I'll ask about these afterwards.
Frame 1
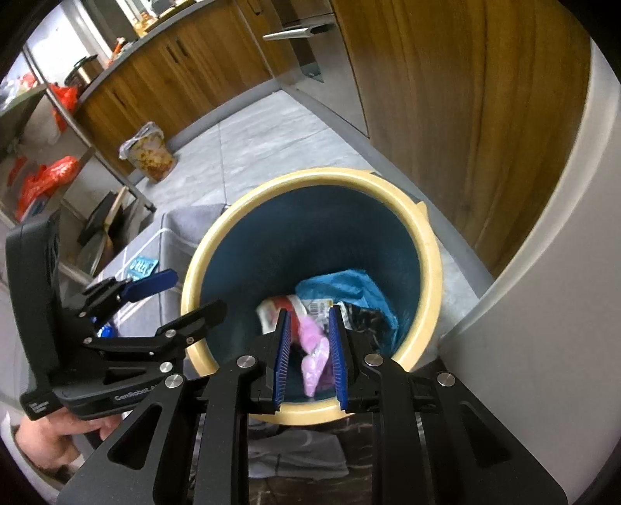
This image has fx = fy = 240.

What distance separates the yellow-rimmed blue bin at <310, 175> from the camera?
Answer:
0.264 m
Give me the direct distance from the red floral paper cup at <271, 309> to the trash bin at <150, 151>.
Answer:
1.187 m
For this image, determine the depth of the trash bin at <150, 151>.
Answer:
0.961 m
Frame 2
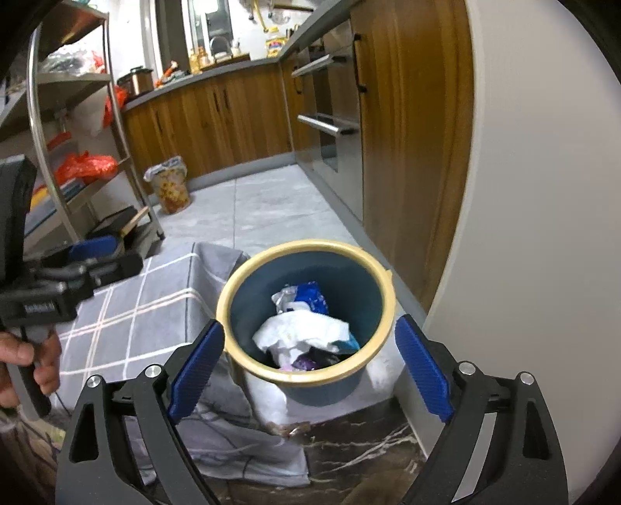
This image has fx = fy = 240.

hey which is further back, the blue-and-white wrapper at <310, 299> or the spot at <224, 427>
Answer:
The blue-and-white wrapper at <310, 299>
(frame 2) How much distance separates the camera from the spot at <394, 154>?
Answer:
0.431 m
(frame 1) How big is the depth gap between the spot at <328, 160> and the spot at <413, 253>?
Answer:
0.491 m
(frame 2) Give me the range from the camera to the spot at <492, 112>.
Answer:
0.106 m
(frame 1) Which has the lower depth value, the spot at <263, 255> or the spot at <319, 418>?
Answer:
The spot at <319, 418>
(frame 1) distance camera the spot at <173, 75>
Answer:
0.885 m
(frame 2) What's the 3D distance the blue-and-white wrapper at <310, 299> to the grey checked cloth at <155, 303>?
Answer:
0.315 m
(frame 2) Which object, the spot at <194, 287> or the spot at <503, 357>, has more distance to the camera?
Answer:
The spot at <194, 287>
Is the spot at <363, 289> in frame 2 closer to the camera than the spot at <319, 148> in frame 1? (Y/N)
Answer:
Y
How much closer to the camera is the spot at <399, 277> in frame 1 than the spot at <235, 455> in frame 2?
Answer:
0.046 m
